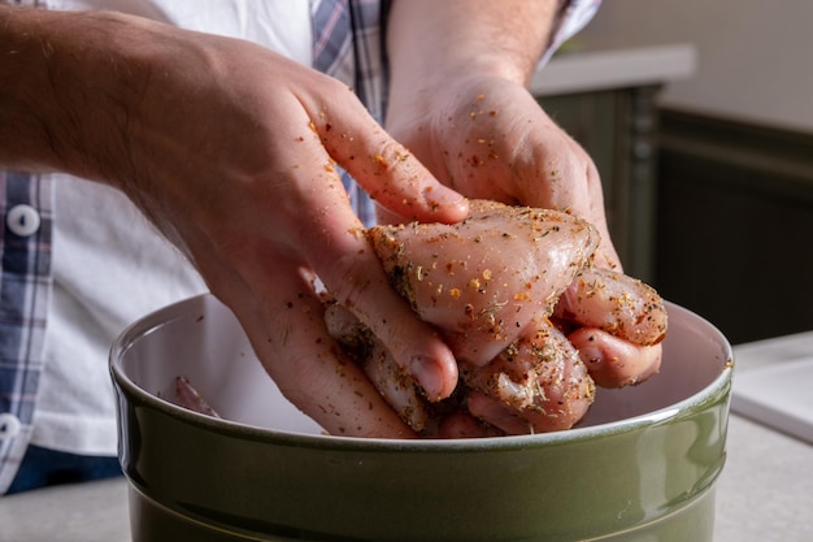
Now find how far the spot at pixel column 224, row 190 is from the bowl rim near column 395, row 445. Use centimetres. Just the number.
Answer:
16.5
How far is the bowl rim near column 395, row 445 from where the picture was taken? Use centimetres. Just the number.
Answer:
67.8
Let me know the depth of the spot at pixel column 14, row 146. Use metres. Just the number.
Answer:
0.941
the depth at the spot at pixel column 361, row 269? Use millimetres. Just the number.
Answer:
755
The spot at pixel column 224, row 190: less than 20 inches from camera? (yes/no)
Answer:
No.
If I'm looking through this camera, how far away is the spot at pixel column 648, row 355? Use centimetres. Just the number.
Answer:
80.5
